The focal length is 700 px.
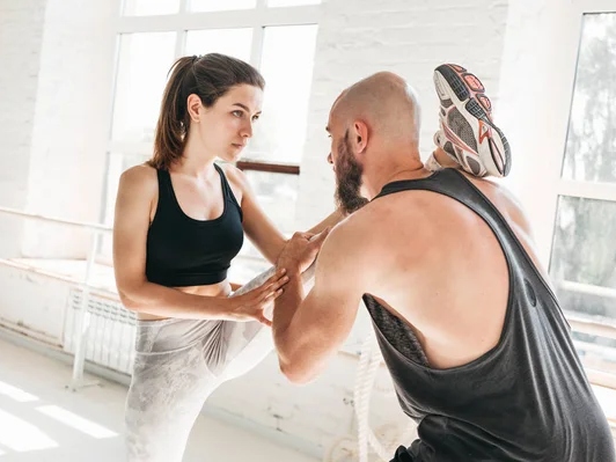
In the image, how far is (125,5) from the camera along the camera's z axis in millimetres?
5073

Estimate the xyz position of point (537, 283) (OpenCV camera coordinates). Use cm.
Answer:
(41, 9, 125)

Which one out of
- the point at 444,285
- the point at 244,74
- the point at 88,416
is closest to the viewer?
the point at 444,285

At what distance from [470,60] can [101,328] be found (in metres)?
2.69

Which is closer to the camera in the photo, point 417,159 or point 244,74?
point 417,159

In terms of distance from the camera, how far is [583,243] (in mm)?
2933

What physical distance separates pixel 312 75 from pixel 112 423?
6.58 feet

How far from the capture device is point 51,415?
3531 millimetres

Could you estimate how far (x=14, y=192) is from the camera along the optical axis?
4.98m

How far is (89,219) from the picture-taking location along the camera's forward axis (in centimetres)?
519

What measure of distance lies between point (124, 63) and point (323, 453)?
321 centimetres

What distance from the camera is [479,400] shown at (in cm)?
119

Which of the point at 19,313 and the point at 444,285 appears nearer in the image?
the point at 444,285

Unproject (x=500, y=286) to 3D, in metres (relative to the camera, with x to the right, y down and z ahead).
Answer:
(0.33, 0.09, 1.18)

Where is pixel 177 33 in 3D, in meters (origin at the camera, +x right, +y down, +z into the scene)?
(-0.85, -1.29, 4.63)

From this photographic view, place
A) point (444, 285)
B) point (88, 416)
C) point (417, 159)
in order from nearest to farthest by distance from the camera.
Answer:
point (444, 285) < point (417, 159) < point (88, 416)

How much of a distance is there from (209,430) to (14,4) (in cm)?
340

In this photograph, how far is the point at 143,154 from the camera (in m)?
4.85

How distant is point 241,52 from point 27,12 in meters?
1.75

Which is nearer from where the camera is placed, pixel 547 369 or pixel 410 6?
pixel 547 369

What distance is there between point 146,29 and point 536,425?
14.1ft

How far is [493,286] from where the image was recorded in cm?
118

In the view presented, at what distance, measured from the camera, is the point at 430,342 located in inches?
48.9
